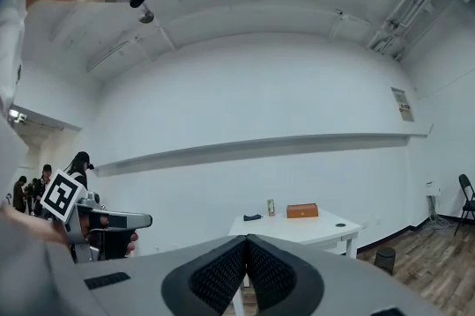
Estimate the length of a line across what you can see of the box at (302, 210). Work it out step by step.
True span ≈ 25.0 cm
Opposite edges: (286, 212), (318, 210)
Span in the image = √((318 − 286)² + (212 − 210)²) = 32 px
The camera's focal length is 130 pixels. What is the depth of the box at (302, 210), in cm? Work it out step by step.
Distance from the camera = focal length × true span ÷ span in the image = 130 × 25.0 ÷ 32 = 101.6 cm
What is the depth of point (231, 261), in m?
0.085
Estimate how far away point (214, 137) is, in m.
1.261
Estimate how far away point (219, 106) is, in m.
1.288
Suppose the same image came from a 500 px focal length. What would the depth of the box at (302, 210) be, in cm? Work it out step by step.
Distance from the camera = focal length × true span ÷ span in the image = 500 × 25.0 ÷ 32 = 390.6 cm
